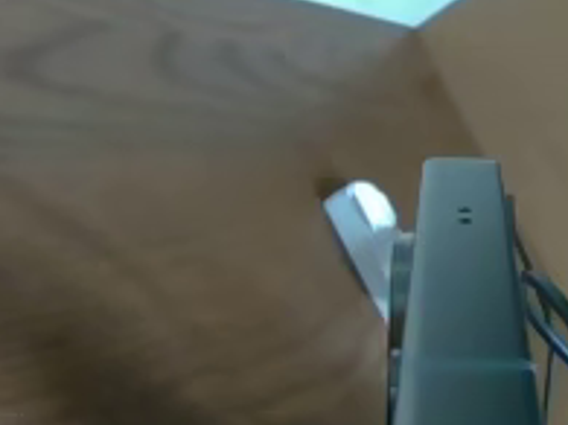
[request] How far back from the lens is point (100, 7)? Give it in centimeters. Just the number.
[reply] 66.0
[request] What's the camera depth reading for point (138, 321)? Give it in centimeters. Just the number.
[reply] 53.2
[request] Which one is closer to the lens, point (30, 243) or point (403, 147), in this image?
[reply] point (30, 243)
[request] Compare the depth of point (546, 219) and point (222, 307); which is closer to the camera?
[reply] point (222, 307)
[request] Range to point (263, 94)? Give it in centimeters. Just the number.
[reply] 78.3
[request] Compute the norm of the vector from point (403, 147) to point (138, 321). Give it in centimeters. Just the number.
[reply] 49.1
